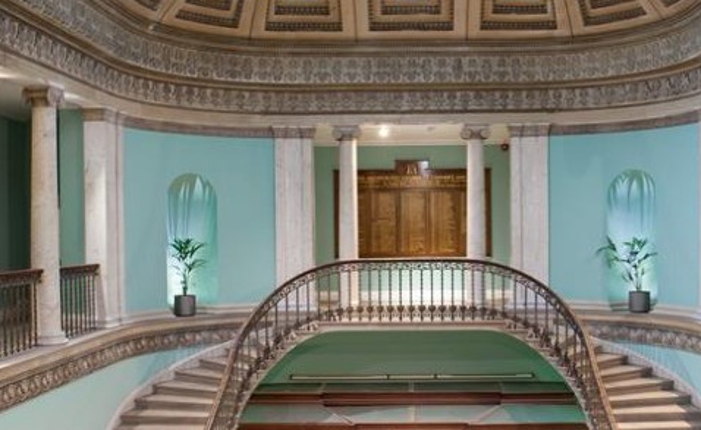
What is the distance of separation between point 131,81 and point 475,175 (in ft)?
19.3

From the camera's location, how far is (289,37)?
1304 cm

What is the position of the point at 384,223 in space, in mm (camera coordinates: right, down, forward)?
(739, 193, 15391)

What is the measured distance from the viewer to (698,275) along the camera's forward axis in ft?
35.7

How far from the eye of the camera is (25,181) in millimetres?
13444

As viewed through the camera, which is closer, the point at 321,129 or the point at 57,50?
the point at 57,50

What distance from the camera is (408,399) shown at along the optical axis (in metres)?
12.0

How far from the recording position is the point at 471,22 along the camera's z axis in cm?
1268

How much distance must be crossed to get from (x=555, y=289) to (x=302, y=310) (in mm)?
4435

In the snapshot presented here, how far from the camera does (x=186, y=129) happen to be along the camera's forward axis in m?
12.8

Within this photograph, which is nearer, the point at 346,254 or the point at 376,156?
the point at 346,254

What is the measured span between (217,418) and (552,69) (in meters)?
8.10

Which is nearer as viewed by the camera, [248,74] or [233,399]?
[233,399]

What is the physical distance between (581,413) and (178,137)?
26.3 feet

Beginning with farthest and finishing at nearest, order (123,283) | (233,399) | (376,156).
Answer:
(376,156) > (123,283) > (233,399)

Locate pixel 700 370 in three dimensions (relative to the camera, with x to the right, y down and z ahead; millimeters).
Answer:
(5042, 2236, 10097)

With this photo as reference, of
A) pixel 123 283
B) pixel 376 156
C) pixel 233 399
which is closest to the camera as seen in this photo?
pixel 233 399

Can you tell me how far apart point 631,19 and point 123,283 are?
30.3ft

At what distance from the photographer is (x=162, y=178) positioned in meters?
12.5

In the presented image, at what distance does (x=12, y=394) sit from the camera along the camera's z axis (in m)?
8.20

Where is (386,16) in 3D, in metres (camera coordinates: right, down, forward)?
(0.64, -3.41, 12.92)

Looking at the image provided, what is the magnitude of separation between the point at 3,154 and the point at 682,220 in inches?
445

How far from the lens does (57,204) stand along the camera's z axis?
35.4ft
